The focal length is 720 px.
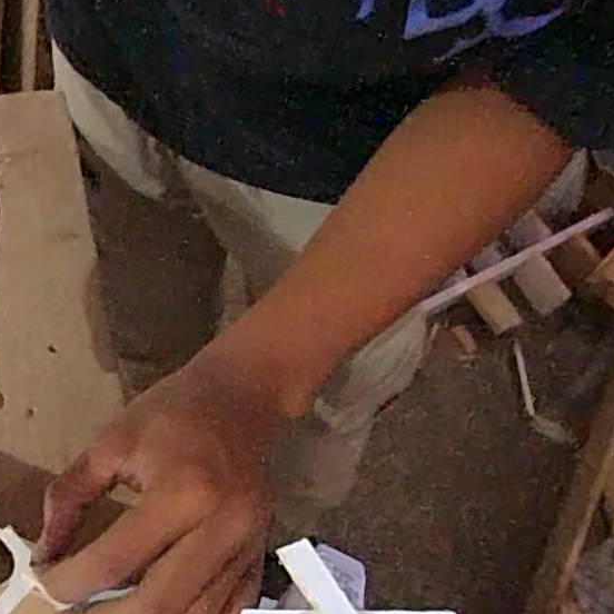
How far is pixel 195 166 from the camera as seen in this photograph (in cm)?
56.9

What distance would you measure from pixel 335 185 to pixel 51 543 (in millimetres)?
305

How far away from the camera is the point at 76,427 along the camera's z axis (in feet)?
1.37

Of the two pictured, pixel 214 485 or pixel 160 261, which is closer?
pixel 214 485

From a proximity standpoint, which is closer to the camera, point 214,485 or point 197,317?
point 214,485

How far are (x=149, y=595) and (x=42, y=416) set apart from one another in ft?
0.57

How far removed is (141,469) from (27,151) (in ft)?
1.08

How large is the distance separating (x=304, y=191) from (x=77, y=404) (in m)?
0.22

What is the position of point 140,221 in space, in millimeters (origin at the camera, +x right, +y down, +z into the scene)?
(-141, -71, 593)

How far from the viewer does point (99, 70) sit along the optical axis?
52.4cm

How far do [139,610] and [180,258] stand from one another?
0.36 meters

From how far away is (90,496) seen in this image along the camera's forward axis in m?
0.30

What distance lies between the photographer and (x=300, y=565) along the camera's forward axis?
204 mm

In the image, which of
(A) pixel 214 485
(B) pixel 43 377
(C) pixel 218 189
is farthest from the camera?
(C) pixel 218 189

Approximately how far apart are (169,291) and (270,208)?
0.356ft

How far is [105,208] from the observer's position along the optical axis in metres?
0.59

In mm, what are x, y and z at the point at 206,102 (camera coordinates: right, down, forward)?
(-72, -141, 504)

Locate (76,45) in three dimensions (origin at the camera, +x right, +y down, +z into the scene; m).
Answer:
(-0.170, -0.191, 0.520)

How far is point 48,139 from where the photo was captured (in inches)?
21.43

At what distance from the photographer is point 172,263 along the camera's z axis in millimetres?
592

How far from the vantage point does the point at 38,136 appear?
0.55 meters

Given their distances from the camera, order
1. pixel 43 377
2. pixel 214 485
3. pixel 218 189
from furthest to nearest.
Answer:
pixel 218 189
pixel 43 377
pixel 214 485
